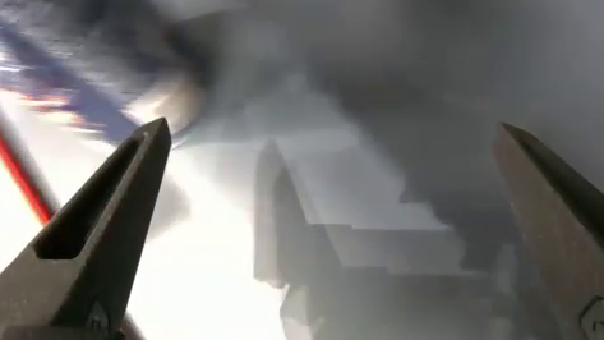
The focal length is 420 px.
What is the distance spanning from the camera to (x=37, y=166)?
223mm

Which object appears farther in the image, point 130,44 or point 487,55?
point 487,55

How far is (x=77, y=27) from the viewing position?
0.385ft

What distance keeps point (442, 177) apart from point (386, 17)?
0.091 metres

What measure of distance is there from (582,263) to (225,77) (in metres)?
0.182

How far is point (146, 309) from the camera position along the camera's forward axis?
20.0 centimetres

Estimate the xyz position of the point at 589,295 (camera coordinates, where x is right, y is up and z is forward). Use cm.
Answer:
(5.5, -2.4, 8.1)

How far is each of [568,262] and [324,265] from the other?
0.390 feet

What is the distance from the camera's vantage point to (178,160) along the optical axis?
0.214m

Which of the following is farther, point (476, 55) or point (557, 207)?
point (476, 55)

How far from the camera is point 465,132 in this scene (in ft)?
0.660

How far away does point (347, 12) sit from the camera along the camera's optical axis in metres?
0.222

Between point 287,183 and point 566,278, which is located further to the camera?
point 287,183

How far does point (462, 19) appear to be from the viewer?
0.704 ft

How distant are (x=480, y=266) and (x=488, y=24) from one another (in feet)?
0.401

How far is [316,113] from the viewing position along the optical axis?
0.211m

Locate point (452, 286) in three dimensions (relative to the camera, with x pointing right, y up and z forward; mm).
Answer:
(66, -51, 187)

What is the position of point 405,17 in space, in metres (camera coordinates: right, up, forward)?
(0.055, 0.082, 0.218)

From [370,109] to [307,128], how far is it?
0.033m

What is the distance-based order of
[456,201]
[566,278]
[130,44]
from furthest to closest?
[456,201] > [130,44] > [566,278]

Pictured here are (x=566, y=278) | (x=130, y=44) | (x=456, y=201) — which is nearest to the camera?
(x=566, y=278)

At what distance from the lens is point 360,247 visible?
0.637 feet

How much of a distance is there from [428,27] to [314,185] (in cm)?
10.3
